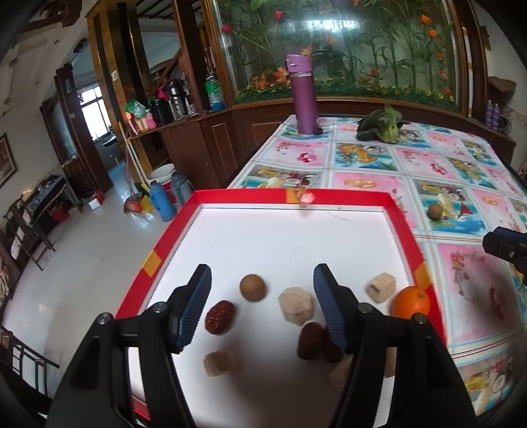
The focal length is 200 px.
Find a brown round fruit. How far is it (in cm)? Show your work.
Position in the image: (253, 288)
Edges: (242, 295), (263, 281)
Span in the image = sqrt((263 - 242)**2 + (295 - 281)**2) = 25 px
Physical span ~ 2.0 cm
Depth = focal length * physical span / span in the image = 200 * 2.0 / 25 = 16.0 cm
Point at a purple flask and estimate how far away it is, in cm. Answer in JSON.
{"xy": [299, 64], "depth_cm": 38.4}
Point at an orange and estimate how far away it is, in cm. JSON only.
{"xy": [412, 301], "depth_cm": 10.8}
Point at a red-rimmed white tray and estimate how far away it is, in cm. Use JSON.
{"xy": [242, 232], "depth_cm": 23.5}
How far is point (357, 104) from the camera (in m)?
1.026
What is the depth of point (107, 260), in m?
1.359
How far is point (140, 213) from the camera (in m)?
1.833
